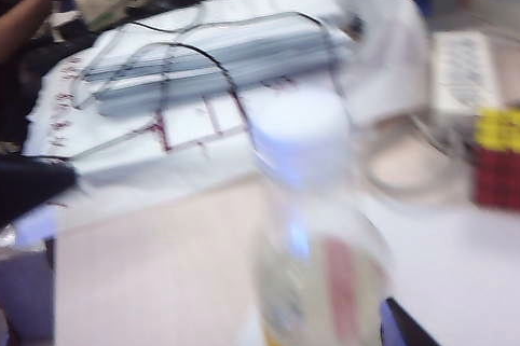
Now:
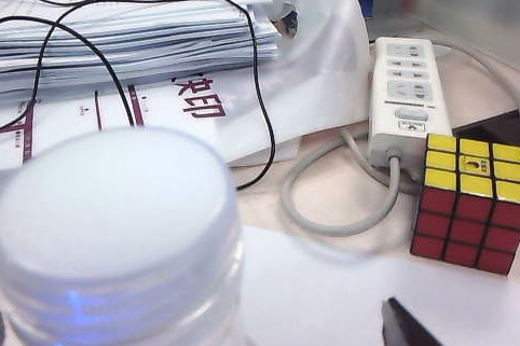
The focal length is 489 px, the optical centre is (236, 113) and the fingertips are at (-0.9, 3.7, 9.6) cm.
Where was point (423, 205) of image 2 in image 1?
[481, 164]
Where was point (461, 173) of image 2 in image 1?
[512, 138]
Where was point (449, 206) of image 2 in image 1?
[502, 164]
